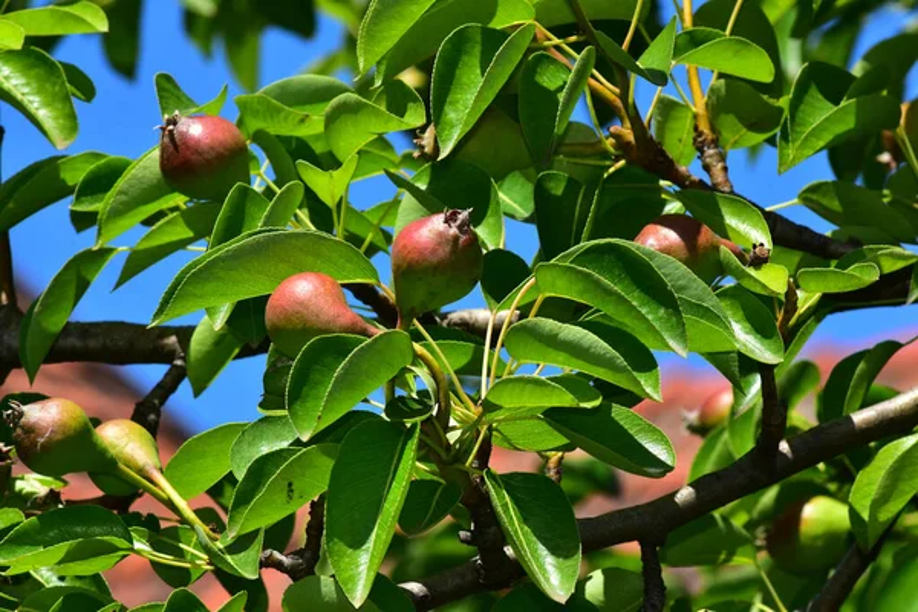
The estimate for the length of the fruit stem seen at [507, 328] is 4.2 centimetres.
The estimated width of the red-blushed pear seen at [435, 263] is 2.9 centimetres.
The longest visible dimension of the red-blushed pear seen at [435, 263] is 4.3 centimetres.
